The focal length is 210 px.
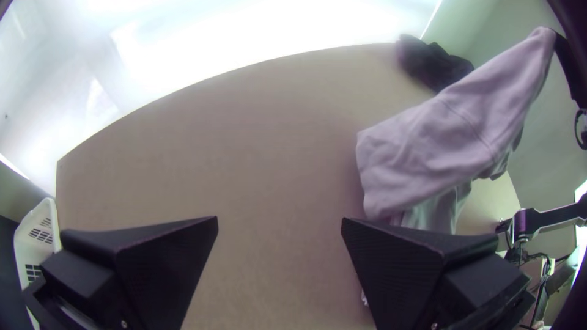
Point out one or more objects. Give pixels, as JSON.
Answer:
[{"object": "lifted shirt", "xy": [440, 140]}]

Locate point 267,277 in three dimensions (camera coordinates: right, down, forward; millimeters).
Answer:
(-16, 154, 273)

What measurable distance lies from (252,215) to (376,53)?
55.5 centimetres

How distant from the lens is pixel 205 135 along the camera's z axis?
355 millimetres

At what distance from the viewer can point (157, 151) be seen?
0.337 metres

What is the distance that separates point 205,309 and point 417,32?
1.237m

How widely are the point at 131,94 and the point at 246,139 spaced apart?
375 mm

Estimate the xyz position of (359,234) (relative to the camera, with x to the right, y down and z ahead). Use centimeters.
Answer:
(3.8, 3.0, 9.0)

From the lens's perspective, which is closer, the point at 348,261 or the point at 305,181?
the point at 348,261

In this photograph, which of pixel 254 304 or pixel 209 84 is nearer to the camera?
pixel 254 304

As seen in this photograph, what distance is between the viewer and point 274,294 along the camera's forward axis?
264 millimetres

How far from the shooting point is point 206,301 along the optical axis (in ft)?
0.823

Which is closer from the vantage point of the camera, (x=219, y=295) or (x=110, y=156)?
(x=219, y=295)

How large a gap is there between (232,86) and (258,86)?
56 millimetres

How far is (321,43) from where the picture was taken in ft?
1.637

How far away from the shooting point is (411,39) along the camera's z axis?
461 mm

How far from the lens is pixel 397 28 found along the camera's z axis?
2.059 feet

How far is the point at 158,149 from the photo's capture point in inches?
13.36
